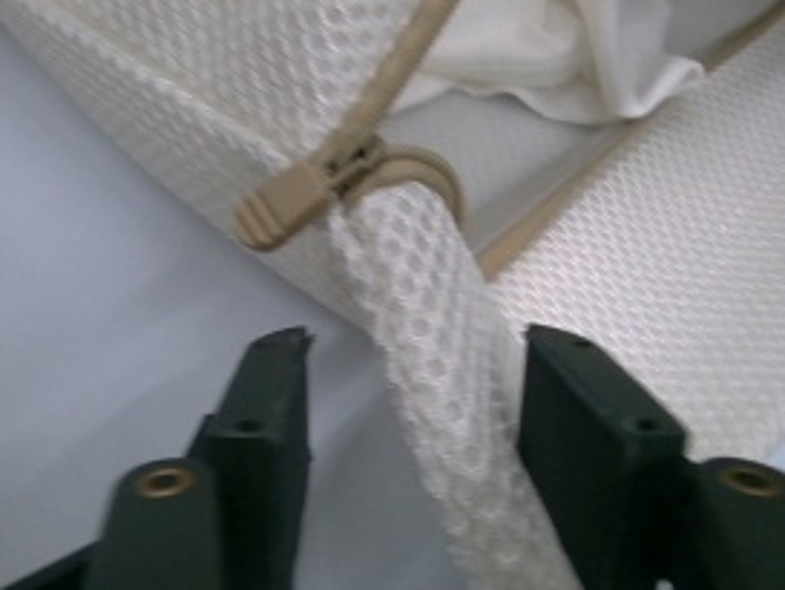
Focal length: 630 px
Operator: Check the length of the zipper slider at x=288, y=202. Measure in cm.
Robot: ~2.5 cm.
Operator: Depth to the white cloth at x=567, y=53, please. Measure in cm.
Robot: ~17.6 cm.
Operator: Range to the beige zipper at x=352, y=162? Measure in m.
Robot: ~0.089 m.
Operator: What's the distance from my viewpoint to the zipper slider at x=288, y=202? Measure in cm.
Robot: ~8.7 cm.
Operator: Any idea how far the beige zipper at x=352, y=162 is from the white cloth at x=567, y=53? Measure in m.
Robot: ~0.121 m.
